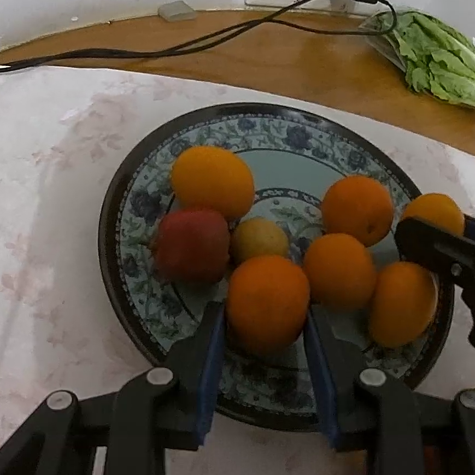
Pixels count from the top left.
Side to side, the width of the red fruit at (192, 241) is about 2.9 cm.
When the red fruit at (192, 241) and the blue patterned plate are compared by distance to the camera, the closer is the red fruit.
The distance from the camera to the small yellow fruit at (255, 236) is 13.6 cm.
